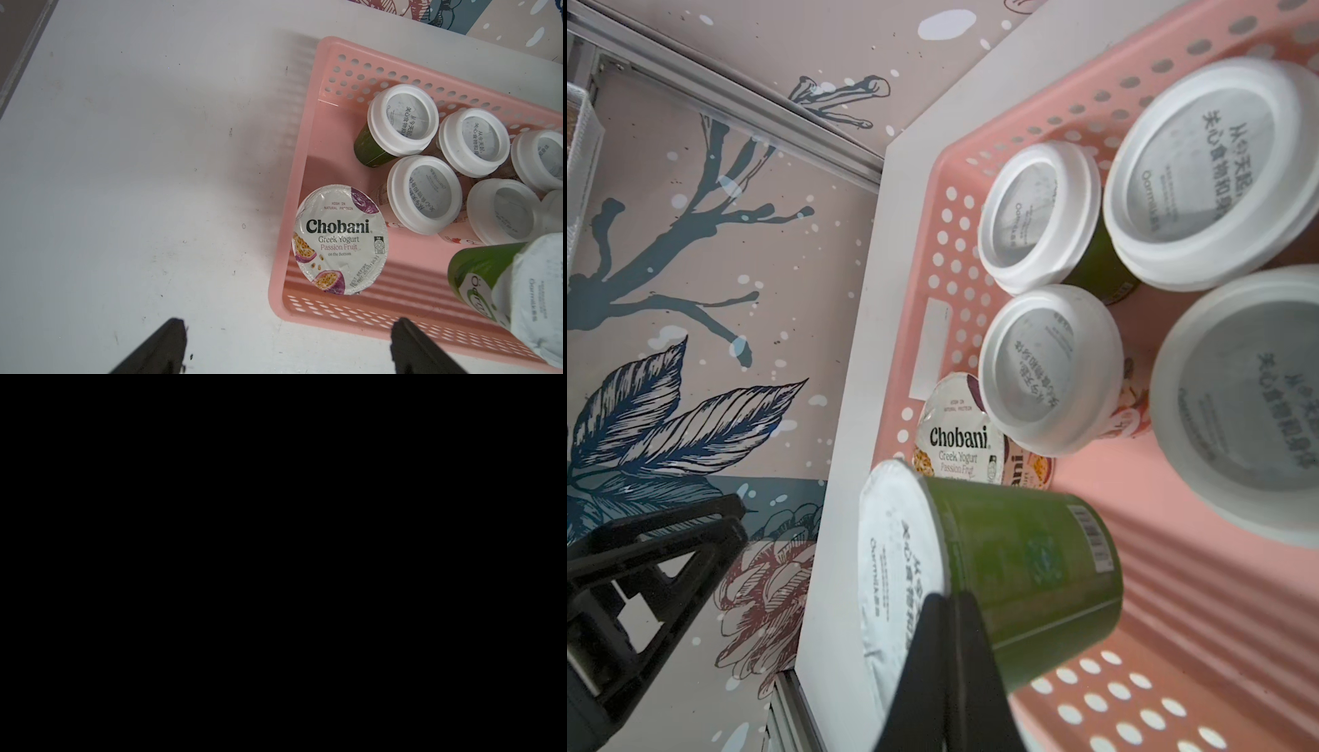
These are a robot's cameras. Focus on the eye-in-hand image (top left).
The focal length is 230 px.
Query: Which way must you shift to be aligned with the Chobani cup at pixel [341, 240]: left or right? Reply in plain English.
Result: Hmm, right.
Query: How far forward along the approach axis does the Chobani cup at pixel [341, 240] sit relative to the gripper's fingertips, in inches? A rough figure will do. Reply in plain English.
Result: 5 inches forward.
